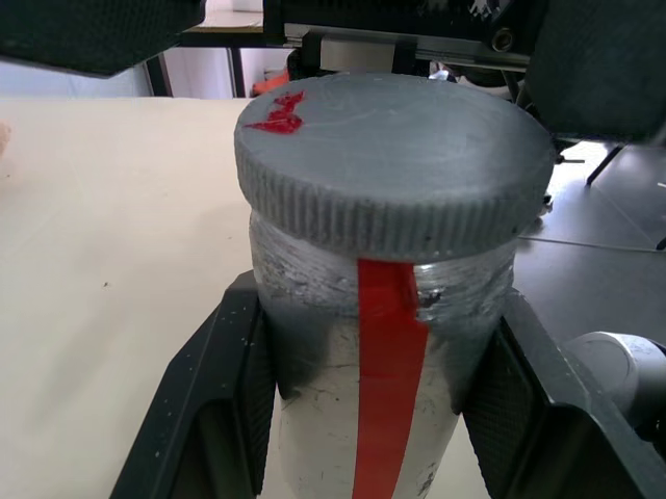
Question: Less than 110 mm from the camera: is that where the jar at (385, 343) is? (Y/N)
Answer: Y

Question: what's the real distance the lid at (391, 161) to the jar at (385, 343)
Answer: 26 mm

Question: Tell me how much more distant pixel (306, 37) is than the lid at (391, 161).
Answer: 40 mm

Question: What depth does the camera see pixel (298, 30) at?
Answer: 96 mm

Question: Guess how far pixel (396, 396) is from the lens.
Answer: 67 mm

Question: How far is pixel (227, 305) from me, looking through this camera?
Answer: 74 mm

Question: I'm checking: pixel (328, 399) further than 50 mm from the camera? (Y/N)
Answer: Y

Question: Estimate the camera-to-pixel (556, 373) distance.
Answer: 60 mm

